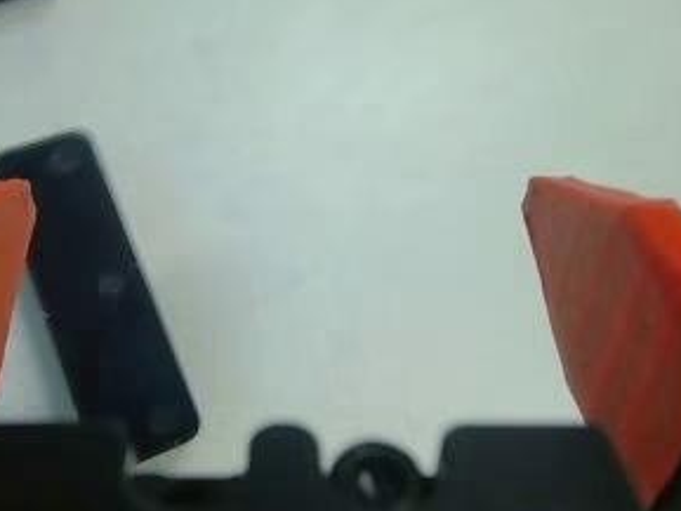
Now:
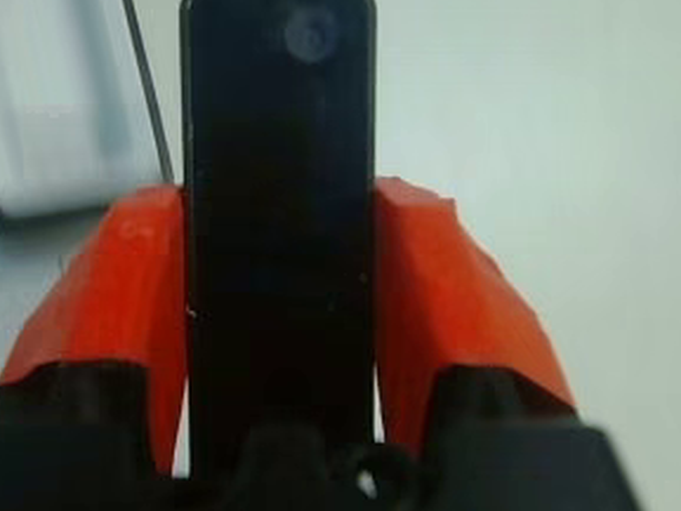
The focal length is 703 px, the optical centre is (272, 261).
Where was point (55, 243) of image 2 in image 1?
out of view
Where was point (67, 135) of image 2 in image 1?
out of view
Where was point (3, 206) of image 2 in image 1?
out of view
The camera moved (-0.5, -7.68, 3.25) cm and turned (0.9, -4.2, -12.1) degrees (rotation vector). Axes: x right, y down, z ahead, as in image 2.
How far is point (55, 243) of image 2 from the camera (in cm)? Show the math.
Match in image 1: out of view, so can't triangulate
Depth: about 18.7 cm
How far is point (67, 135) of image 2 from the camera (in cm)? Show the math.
Match in image 1: out of view, so can't triangulate
Depth: about 17.5 cm
